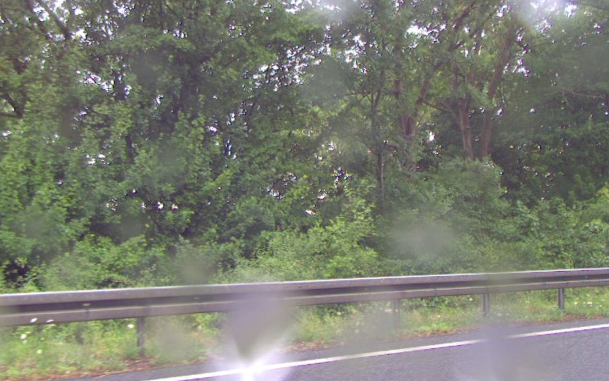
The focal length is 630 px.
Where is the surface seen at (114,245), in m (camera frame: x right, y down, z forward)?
(-2.92, 0.81, 9.35)

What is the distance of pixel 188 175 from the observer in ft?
36.2

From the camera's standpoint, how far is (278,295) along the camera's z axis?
7.79 m

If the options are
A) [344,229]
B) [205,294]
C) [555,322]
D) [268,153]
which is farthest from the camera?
[268,153]

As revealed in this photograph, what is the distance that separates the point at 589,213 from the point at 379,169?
709cm

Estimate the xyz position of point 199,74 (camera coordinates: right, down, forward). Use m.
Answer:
(-2.00, -2.10, 11.80)

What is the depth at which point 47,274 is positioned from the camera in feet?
26.7

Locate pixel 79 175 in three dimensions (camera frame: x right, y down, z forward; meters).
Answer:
(-3.65, -0.25, 9.83)

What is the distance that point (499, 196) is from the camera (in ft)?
57.2

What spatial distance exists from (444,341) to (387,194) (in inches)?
273

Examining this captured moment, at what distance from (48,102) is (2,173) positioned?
66.4 inches

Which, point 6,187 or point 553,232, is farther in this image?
point 553,232

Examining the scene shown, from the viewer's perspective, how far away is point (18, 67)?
30.6ft

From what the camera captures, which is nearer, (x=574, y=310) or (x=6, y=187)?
(x=6, y=187)

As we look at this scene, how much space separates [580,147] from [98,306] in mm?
17105

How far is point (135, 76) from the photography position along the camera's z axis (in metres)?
12.2

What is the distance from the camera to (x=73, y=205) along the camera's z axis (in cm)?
933

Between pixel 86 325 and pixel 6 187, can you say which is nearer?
pixel 86 325

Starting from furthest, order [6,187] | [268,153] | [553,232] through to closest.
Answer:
1. [553,232]
2. [268,153]
3. [6,187]

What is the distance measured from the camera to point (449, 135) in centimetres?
2028

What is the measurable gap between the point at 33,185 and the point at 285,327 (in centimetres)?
453

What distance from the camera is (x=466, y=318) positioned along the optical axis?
972 cm

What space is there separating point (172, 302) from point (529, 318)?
5748mm
